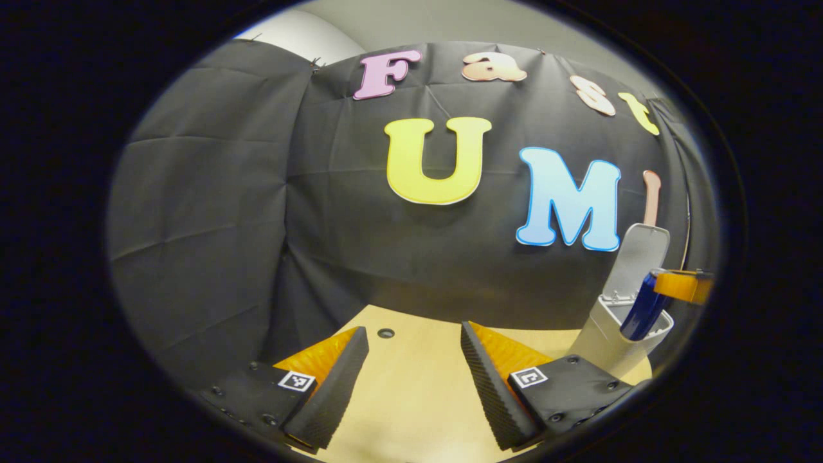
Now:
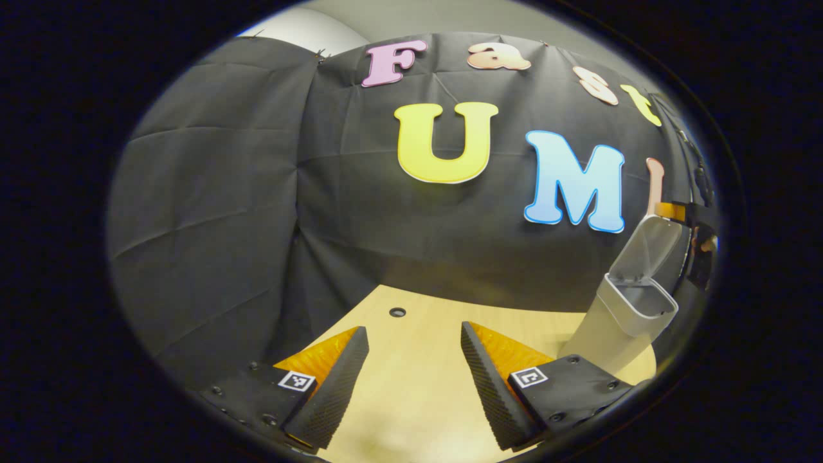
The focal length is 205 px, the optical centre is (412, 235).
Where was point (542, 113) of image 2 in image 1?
[537, 128]
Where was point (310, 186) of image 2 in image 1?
[299, 202]
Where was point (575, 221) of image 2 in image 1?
[568, 242]
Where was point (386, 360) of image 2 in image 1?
[374, 382]
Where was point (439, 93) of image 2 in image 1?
[431, 107]
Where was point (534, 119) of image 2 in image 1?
[528, 135]
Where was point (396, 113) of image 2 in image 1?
[386, 128]
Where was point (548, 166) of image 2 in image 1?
[542, 185]
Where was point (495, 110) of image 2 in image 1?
[488, 126]
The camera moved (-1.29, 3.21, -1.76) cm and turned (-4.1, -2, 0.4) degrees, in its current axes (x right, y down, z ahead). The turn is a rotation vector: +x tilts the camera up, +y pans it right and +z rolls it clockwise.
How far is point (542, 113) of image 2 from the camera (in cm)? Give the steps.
In image 1: (537, 128)
Lens distortion: too large to triangulate
Estimated depth ≈ 46.6 cm
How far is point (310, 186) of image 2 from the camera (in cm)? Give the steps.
In image 1: (299, 202)
Lens distortion: too large to triangulate
Estimated depth ≈ 85.8 cm
